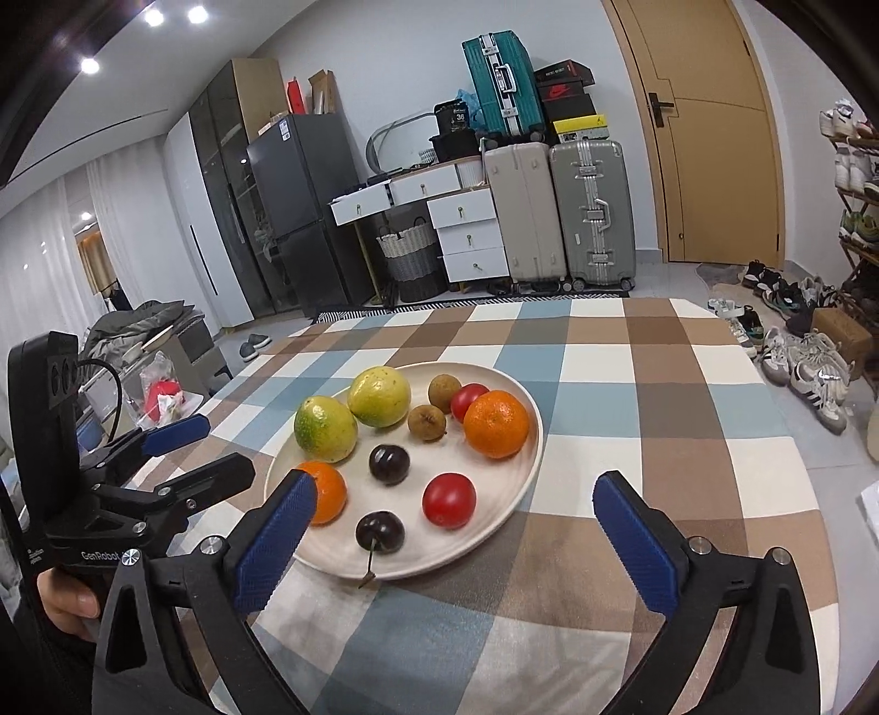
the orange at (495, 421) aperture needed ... 4 centimetres.
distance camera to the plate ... 18 centimetres.
